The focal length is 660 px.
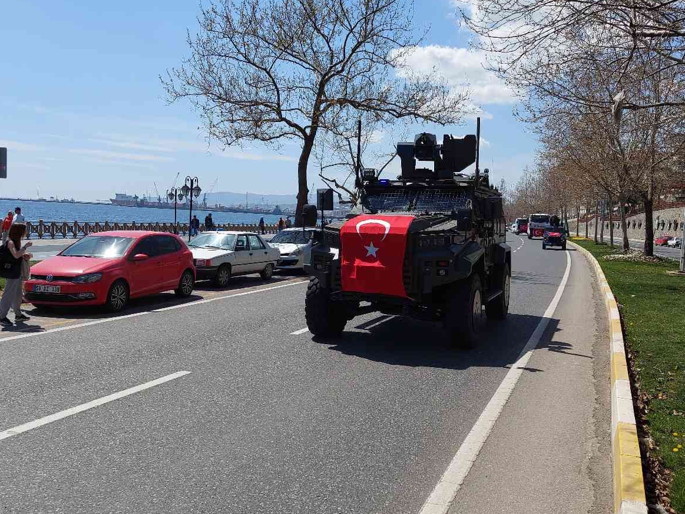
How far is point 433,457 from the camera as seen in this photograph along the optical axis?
5254 millimetres

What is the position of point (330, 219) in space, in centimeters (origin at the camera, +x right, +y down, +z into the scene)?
(-21, -64, 1134)

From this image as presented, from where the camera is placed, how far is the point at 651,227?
35904 millimetres

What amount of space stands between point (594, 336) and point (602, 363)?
2.33 m

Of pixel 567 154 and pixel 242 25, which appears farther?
pixel 567 154

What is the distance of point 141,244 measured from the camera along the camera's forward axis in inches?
564

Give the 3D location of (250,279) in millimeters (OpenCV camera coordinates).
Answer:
(-2836, 687, 20709)

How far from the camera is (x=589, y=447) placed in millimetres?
5583

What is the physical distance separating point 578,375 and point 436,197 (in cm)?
389

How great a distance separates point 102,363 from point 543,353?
603 centimetres

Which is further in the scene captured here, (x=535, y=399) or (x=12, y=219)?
(x=12, y=219)

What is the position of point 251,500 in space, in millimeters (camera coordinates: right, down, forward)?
(-589, 1591, 4353)

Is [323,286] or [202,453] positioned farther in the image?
[323,286]

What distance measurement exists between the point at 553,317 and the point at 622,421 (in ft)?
25.9

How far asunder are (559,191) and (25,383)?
67.6m

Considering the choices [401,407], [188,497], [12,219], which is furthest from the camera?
[12,219]

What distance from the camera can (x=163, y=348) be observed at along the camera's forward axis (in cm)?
932

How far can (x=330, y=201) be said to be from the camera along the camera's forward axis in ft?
36.2

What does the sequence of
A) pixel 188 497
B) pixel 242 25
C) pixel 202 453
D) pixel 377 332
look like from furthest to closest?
pixel 242 25, pixel 377 332, pixel 202 453, pixel 188 497

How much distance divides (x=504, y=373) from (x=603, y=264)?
23099 millimetres

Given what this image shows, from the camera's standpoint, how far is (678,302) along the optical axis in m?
15.1

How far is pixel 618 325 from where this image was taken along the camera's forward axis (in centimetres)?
1085

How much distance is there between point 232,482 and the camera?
4650 millimetres
